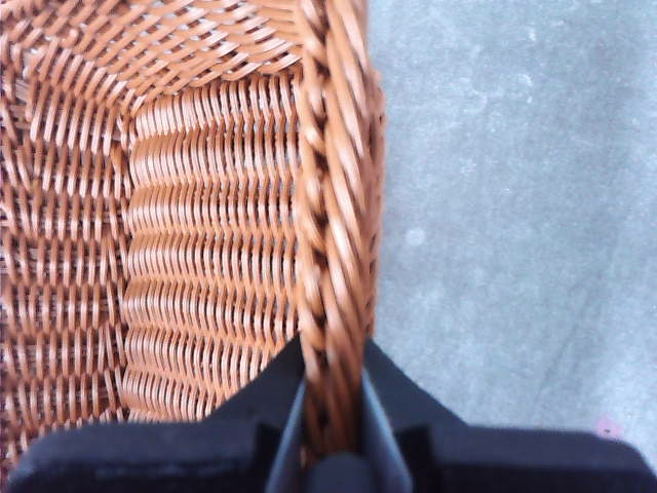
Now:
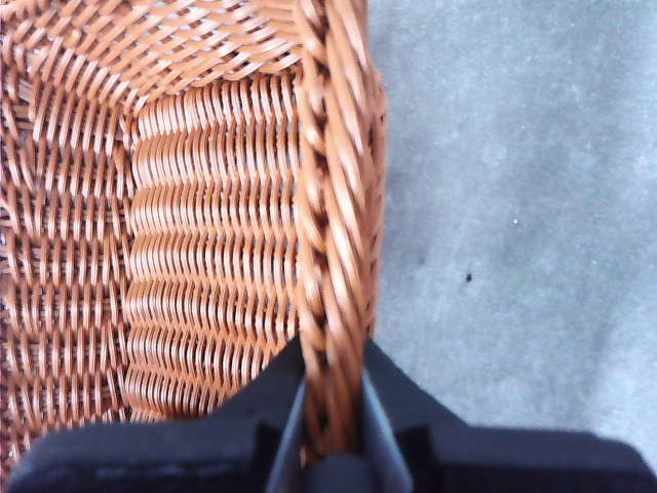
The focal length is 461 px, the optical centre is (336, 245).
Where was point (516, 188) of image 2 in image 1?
hidden
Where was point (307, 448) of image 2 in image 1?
on the gripper
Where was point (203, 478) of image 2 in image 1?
on the gripper
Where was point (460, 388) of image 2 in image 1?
hidden
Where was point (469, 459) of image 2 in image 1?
on the gripper
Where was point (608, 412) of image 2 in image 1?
hidden
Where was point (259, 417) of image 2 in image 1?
on the gripper
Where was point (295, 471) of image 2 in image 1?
on the gripper
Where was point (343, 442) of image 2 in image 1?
on the gripper
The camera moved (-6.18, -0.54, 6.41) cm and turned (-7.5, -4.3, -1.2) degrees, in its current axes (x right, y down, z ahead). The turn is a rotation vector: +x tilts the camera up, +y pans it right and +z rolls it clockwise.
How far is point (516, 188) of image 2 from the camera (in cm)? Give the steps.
Match in image 1: hidden, so can't triangulate
Depth by eye ≈ 21.4 cm
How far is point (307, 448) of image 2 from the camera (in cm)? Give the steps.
Match in image 1: it moves with the camera, so can't triangulate
Depth by eye ≈ 9.2 cm
